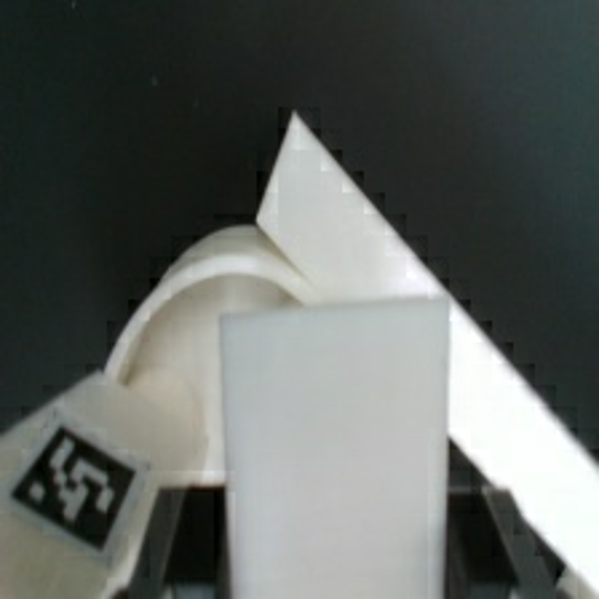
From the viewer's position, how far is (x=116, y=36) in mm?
143

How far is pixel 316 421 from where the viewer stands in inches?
2.84

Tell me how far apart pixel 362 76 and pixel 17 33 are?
11.7cm

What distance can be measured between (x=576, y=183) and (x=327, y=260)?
0.098 m

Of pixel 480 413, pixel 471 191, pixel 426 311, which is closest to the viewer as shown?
pixel 426 311

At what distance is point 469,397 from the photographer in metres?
0.132

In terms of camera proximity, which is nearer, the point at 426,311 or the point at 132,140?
the point at 426,311

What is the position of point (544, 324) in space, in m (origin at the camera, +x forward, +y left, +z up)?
(0.162, -0.092, -0.006)

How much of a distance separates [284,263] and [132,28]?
0.071 meters

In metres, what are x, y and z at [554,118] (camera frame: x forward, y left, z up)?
(0.150, -0.089, 0.035)

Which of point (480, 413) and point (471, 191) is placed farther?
point (471, 191)

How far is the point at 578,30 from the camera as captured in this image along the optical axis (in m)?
0.146

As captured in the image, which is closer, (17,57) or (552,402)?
(17,57)

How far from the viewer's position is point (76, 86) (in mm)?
145

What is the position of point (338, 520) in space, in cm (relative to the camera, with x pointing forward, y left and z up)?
(7.3, -0.6, -2.2)

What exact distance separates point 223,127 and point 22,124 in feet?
0.226

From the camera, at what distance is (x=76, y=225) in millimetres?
152

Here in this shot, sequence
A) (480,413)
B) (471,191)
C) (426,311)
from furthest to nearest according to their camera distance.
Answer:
(471,191) > (480,413) > (426,311)

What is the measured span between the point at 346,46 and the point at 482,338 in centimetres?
7.0

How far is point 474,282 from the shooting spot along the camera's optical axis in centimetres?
15.9

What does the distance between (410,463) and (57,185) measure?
0.136 meters

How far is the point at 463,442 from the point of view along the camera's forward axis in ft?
0.441

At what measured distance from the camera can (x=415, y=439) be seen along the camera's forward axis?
0.073 meters
